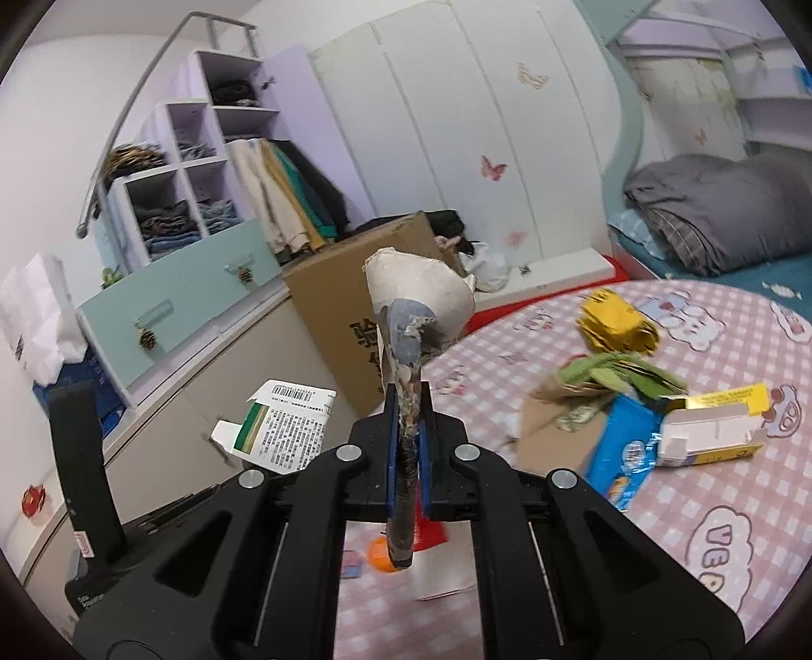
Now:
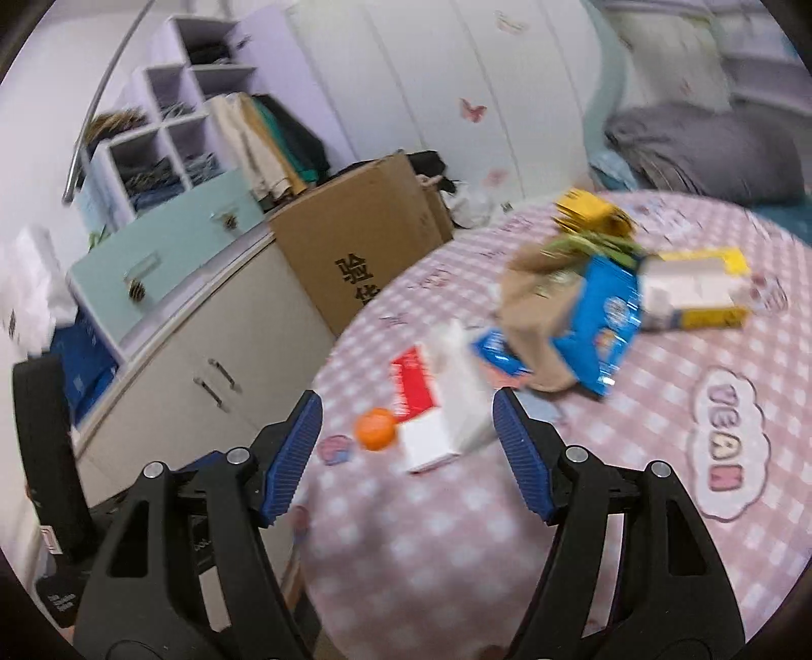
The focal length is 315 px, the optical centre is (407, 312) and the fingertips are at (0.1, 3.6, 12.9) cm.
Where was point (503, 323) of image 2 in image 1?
[519, 455]
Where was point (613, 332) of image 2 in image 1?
[628, 478]
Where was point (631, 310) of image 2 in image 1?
[648, 452]
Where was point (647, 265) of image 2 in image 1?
[671, 414]
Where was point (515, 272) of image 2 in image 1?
[535, 400]
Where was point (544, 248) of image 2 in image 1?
[567, 379]
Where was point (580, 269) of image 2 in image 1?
[604, 404]
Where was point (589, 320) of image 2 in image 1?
[605, 470]
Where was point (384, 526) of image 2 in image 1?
[391, 641]
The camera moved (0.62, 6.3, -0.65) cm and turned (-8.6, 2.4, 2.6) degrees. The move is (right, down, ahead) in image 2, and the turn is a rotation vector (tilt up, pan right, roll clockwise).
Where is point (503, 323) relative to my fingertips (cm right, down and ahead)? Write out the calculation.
In image 1: (519, 455)
Lens distortion: too large to triangulate
Depth by eye ~ 21.0 cm
Right of the camera ~ 6.6 cm
Down from the camera ~ 0.8 cm
From the fingertips = (right, down, depth) - fingertips = (6.6, 0.8, 21.0) - (0.1, 3.6, 12.9) = (6.5, -2.8, 8.1) cm
Would the fingertips close on that exact spot? no
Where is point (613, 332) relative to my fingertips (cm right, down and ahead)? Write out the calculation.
In image 1: (628, 478)
Lens distortion: too large to triangulate
Depth by eye ~ 16.6 cm
Right of the camera ~ 12.9 cm
Down from the camera ~ 1.3 cm
From the fingertips = (right, down, depth) - fingertips = (12.9, 1.3, 16.6) - (0.1, 3.6, 12.9) = (12.8, -2.3, 3.7) cm
Would the fingertips close on that exact spot? no
